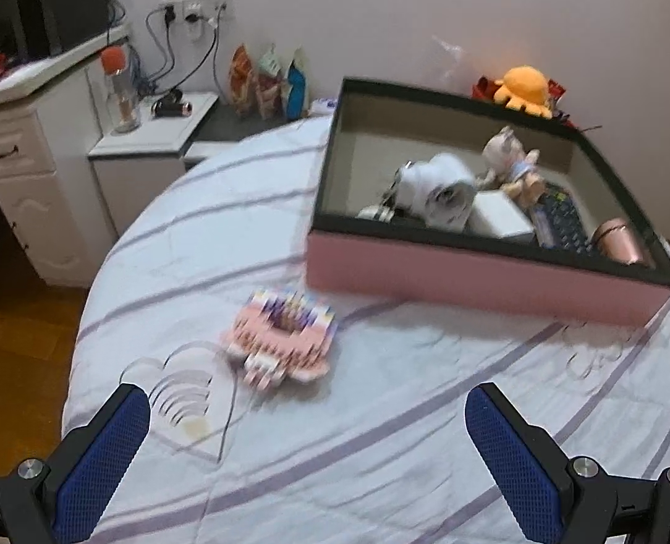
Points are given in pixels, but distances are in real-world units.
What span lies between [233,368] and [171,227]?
0.130 metres

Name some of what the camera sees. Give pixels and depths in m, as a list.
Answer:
- pink block model [279,345]: 0.183 m

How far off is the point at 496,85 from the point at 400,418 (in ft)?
3.759

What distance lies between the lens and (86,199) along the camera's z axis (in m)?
0.912

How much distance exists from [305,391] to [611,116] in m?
1.562

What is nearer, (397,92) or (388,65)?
(397,92)

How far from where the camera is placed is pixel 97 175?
0.932 meters

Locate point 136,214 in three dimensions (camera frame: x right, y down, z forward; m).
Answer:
(-0.608, -0.181, 1.052)

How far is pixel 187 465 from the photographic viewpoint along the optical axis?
154 mm

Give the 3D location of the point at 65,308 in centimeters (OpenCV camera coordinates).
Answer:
(-88.4, 12.0, 102.4)

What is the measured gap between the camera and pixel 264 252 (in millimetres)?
257

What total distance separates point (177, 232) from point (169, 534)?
203mm

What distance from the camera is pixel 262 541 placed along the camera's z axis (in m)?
0.134

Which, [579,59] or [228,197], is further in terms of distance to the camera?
[579,59]

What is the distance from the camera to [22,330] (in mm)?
940

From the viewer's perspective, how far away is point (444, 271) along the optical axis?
0.718 ft

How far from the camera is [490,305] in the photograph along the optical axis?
0.236 m

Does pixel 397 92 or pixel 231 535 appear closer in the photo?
pixel 231 535
